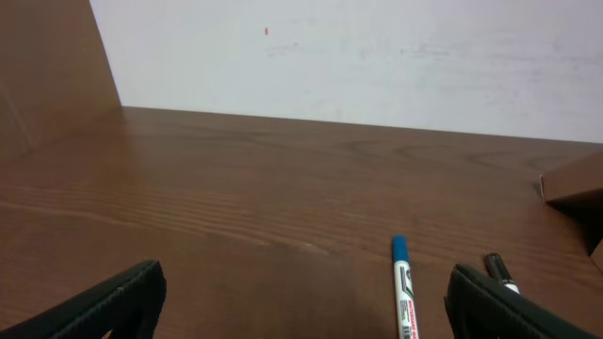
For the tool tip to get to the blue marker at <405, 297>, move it 88 mm right, 141 mm down and 116 mm forward.
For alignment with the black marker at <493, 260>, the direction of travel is right.
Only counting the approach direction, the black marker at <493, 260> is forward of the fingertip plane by 163 mm.
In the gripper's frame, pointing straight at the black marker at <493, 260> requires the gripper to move down.
